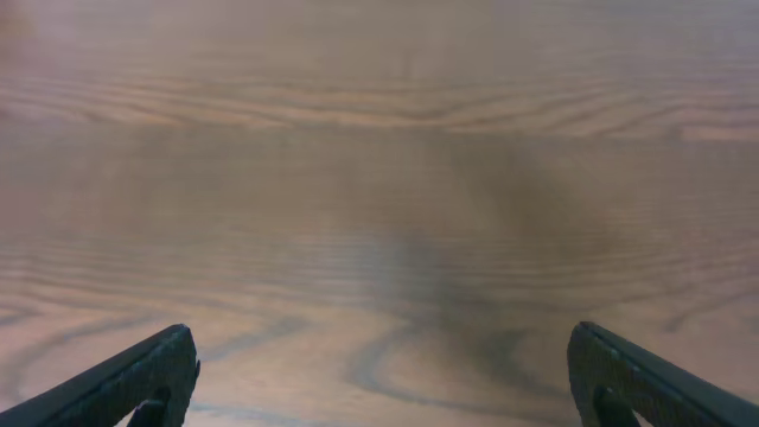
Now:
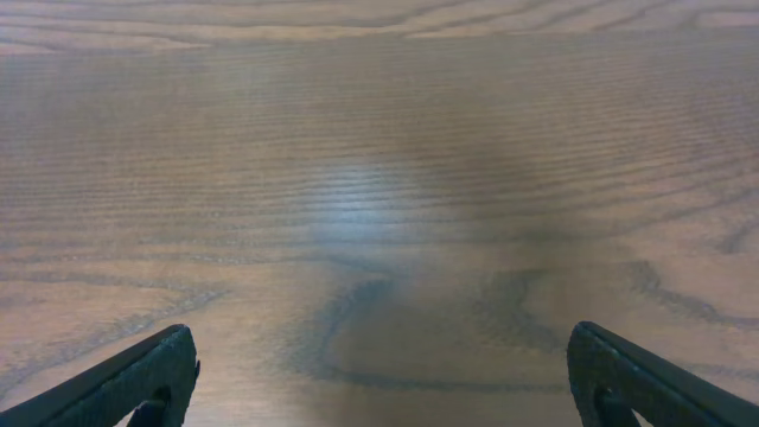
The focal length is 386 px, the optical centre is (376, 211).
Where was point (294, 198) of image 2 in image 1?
[353, 259]
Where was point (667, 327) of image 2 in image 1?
hidden
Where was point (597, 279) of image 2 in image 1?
[565, 342]
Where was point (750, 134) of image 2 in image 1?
[702, 238]
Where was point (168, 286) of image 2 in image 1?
[265, 316]
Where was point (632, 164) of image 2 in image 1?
[606, 254]
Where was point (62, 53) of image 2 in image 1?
[186, 124]
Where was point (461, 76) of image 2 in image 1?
[484, 169]
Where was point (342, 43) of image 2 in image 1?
[394, 132]
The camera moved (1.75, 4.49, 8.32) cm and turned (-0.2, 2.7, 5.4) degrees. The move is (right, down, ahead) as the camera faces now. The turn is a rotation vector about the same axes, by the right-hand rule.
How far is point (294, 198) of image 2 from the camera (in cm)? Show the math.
In image 1: (353, 259)
Lens distortion: small
With the camera's turn undone = (353, 259) rotated by (0.2, -2.7, -5.4) degrees = (339, 261)
Shift in y = 261 - 198 = 63 px
Pixels from centre = 261 - 211 = 50 px
Depth = (focal length * move down - pixels from centre * move ahead) / shift = (386 * 4.49 - 50 * 8.32) / 63 = (1733.14 - 416) / 63 = 1317.14 / 63 = 20.9 cm
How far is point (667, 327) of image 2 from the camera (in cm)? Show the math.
In image 1: hidden, so can't triangulate
Estimated depth ~ 18.2 cm
